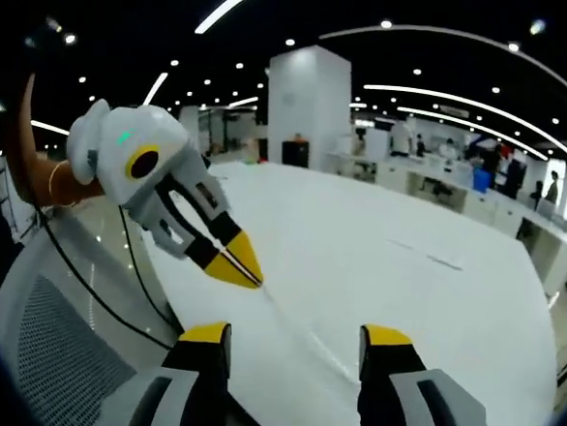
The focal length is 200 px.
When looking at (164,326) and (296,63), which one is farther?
(296,63)

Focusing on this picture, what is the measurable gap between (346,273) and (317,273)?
6.3 centimetres

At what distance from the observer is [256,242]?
1.776ft

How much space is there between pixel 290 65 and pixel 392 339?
8.580ft

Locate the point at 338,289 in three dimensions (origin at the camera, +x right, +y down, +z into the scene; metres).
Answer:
(0.105, 0.149, 0.365)

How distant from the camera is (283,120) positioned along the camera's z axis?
2209mm

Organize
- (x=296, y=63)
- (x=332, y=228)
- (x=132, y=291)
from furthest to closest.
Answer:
(x=296, y=63), (x=332, y=228), (x=132, y=291)

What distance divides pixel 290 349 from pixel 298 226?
406mm

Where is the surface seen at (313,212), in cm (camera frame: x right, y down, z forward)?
(10.8, -0.2, 71.8)

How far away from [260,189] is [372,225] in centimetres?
57.5

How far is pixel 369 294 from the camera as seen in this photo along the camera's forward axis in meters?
0.344

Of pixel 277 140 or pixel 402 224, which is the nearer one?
pixel 402 224

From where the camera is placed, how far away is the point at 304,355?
0.240 meters

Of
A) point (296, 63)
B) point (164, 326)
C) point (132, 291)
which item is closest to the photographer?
point (164, 326)

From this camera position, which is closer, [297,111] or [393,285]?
[393,285]

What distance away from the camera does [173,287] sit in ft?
1.218

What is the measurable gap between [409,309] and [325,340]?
17.2 centimetres

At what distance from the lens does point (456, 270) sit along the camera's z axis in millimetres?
360

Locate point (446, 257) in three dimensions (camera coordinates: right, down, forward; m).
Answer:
(0.444, 0.117, 0.417)

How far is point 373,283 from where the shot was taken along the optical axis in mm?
373

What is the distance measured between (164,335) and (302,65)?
2613 mm

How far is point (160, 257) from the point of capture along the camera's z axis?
1.541 feet

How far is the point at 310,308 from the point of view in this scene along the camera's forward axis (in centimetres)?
32.7
